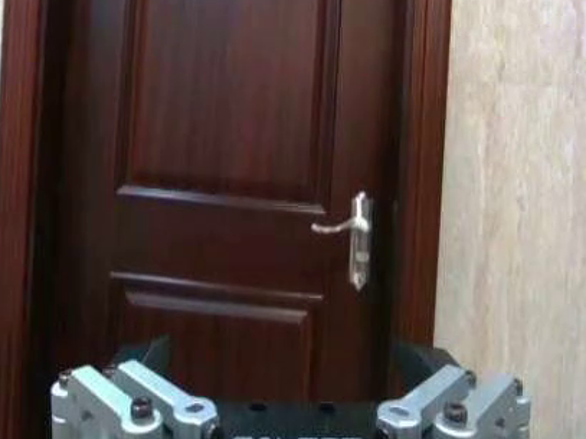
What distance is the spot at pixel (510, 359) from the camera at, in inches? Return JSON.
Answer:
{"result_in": 34.5}
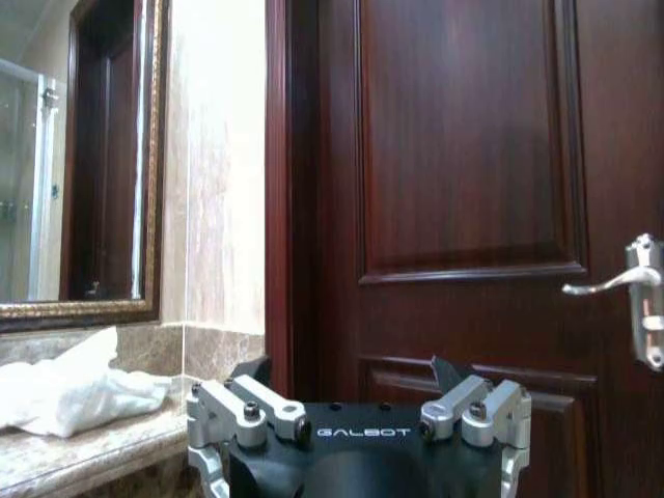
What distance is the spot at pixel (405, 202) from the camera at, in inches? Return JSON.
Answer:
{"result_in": 27.9}
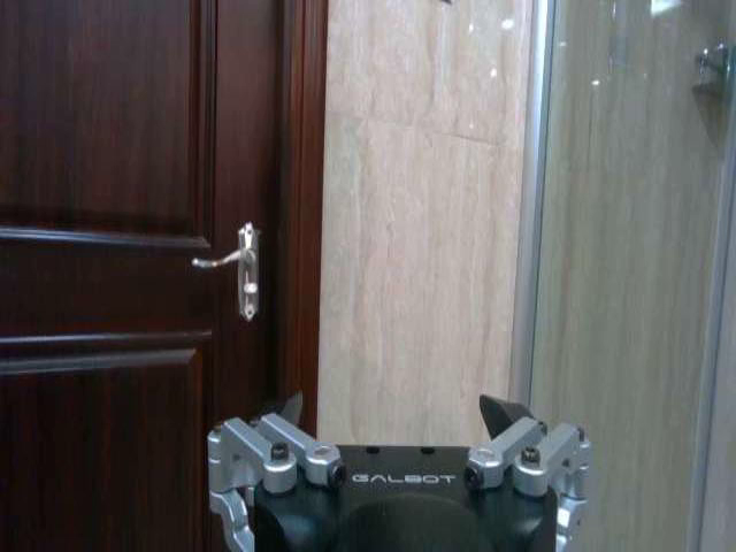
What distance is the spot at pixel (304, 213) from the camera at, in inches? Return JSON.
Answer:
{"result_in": 25.6}
